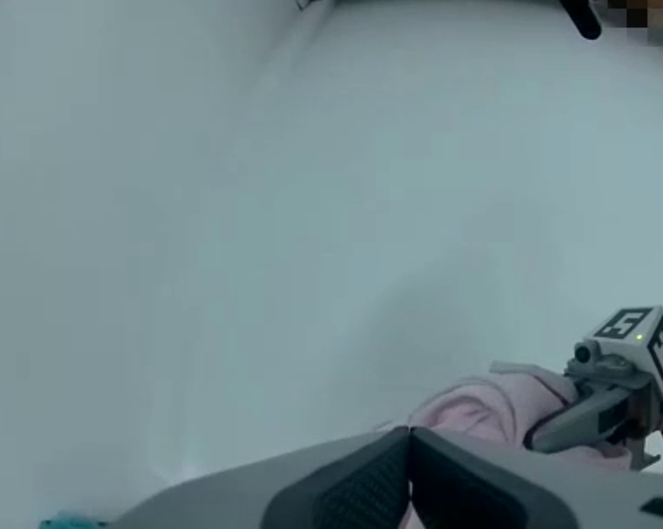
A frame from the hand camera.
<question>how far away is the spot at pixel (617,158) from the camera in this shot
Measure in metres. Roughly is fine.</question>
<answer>Approx. 0.49 metres.</answer>
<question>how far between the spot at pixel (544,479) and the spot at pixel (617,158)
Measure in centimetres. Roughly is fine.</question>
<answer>Approx. 101 centimetres.</answer>
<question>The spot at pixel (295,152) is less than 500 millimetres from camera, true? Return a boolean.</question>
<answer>False</answer>
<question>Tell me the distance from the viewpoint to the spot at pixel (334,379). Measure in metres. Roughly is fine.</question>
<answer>Approx. 0.66 metres.</answer>
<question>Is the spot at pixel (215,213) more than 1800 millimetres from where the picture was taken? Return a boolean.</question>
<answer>False</answer>
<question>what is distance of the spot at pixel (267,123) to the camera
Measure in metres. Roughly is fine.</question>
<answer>Approx. 1.00 metres.</answer>
